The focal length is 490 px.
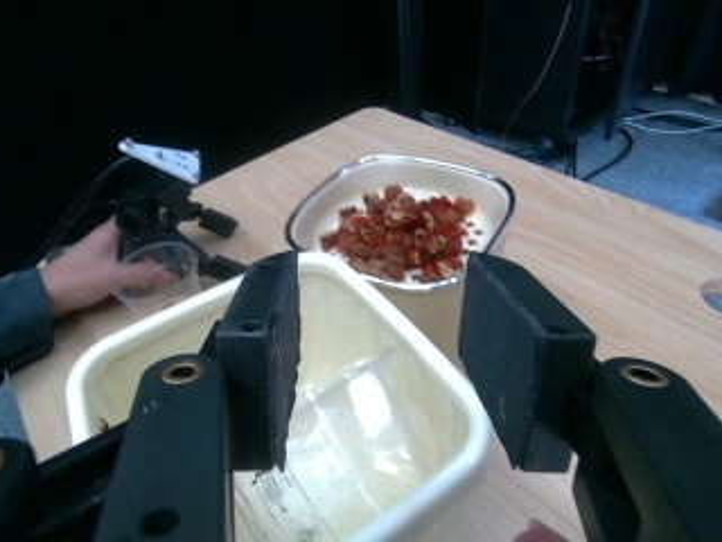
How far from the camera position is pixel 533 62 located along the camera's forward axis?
153.2 cm

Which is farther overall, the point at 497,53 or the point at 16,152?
the point at 497,53

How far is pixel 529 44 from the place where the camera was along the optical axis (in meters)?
1.508

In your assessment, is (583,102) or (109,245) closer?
(109,245)

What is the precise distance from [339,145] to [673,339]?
48.0 cm

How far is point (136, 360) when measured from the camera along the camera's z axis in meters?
0.259

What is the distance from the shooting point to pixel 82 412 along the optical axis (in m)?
0.230

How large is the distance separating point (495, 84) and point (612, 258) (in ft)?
4.327

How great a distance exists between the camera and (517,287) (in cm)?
8.8

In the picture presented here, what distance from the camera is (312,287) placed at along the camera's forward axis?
292 mm

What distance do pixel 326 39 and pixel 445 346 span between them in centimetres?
116.2

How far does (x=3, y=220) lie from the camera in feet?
2.775

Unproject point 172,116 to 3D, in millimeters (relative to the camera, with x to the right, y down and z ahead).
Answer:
(-403, -331, 1026)

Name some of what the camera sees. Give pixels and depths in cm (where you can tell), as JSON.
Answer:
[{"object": "cream square tub", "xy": [138, 339], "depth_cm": 25.5}, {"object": "small clear cup", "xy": [152, 272]}]

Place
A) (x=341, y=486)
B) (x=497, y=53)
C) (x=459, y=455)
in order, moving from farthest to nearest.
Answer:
(x=497, y=53)
(x=341, y=486)
(x=459, y=455)

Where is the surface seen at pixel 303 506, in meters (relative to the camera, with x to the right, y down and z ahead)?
(-0.037, 0.150, 0.309)

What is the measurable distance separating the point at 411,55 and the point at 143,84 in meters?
0.807

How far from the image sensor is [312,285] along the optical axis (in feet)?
0.952
